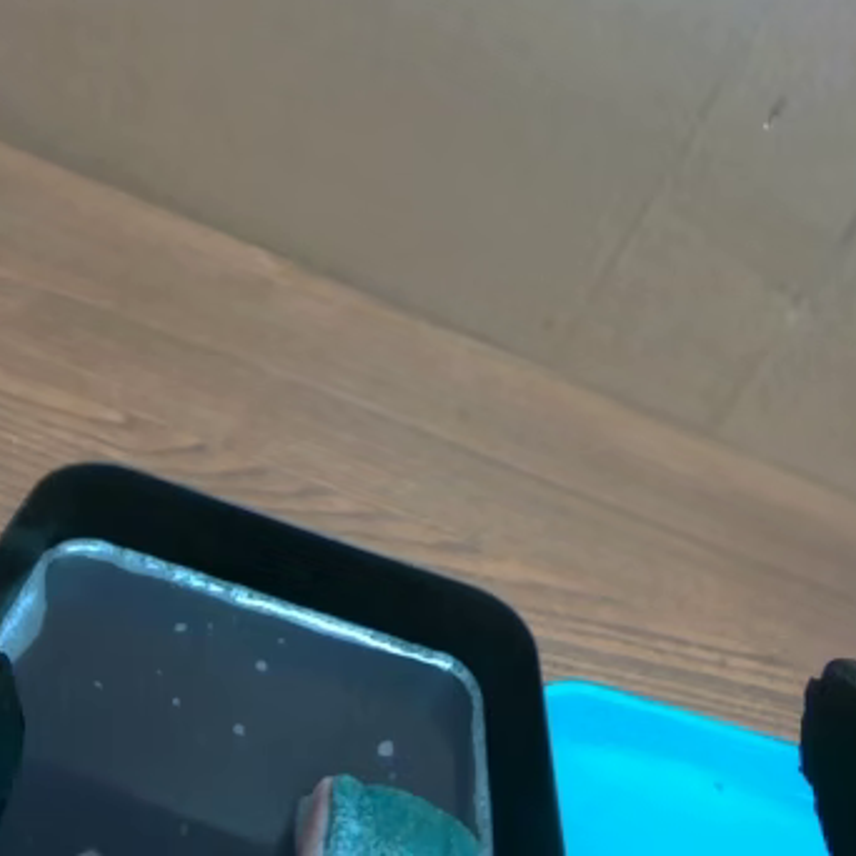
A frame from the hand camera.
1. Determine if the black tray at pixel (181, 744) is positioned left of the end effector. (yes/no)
Yes
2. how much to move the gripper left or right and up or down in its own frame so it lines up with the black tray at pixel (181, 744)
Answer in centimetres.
To line the gripper up with the black tray at pixel (181, 744) in its own frame, it should move 7.2 cm left and 13.2 cm down.
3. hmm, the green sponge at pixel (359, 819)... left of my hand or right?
Relative to my fingers, the green sponge at pixel (359, 819) is on my left.
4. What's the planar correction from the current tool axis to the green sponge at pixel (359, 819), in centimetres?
The alignment correction needed for the green sponge at pixel (359, 819) in gripper coordinates is 1.5 cm left and 13.2 cm down.
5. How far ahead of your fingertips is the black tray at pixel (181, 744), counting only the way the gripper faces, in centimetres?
Depth-wise, along the approach, the black tray at pixel (181, 744) lies in front of the fingers by 10.8 cm.
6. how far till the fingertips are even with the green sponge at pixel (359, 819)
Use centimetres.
The fingertips would come level with the green sponge at pixel (359, 819) after a forward move of 8.3 cm.
